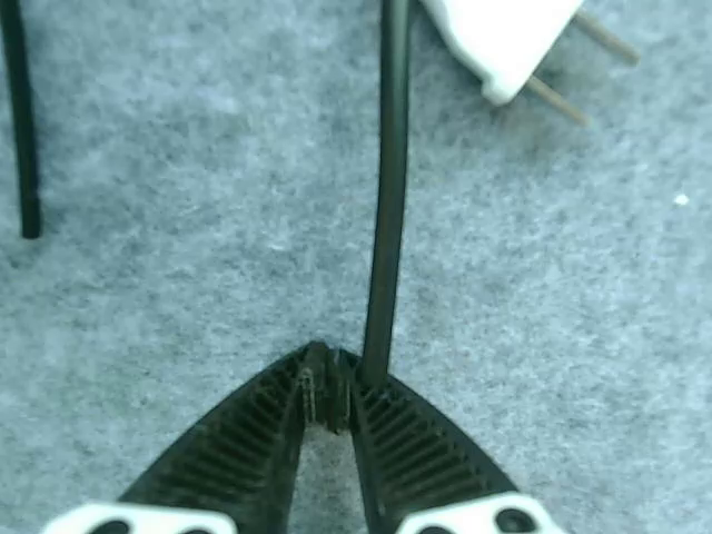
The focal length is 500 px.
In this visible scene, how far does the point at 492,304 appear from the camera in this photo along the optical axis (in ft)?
0.368

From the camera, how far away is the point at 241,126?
0.100m

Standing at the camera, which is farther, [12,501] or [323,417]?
[12,501]

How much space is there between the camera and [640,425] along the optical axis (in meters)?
0.121

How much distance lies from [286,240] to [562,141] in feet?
0.197

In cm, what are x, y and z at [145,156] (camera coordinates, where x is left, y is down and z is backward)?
(4.5, -2.3, -10.2)

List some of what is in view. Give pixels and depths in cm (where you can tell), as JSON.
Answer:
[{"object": "white pronged adapter", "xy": [505, 40], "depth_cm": 8.3}, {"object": "black cable", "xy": [387, 178]}]

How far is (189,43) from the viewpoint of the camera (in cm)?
9.5

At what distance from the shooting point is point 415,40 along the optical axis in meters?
0.095

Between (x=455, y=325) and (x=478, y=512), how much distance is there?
0.154 feet

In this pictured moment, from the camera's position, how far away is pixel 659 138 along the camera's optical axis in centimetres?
10.0

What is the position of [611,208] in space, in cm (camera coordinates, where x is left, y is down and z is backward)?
(-5.1, -1.2, -10.5)

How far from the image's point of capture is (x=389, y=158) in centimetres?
8.6

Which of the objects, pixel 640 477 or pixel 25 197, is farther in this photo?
pixel 640 477

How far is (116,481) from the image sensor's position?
0.422ft

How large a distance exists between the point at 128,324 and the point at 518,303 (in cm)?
8.8

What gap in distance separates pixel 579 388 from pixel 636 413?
0.016 m

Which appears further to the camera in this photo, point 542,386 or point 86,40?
point 542,386
